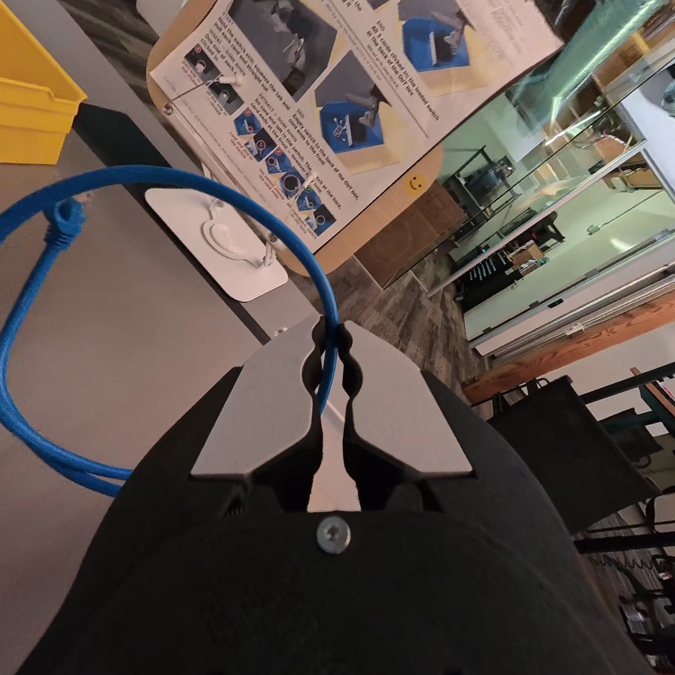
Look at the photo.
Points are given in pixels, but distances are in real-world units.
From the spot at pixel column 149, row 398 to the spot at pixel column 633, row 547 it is 3248 millimetres.
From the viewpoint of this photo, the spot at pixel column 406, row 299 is 3237 millimetres away.
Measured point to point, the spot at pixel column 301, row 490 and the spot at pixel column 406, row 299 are 3074 millimetres apart.
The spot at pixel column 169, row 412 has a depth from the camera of 303 millimetres.
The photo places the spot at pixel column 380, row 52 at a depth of 313 millimetres.
